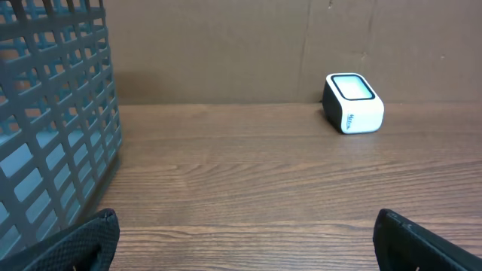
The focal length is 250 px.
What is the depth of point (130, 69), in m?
0.57
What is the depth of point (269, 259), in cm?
25.9
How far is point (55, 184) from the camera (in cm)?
21.2
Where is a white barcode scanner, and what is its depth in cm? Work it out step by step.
Location: (354, 108)
Edges: (322, 103), (382, 103)
Size in pixels = 382 − 322 = 60 px
True size ≈ 11.9 cm
Depth = focal length × true size / size in pixels = 250 × 11.9 / 60 = 49.6 cm
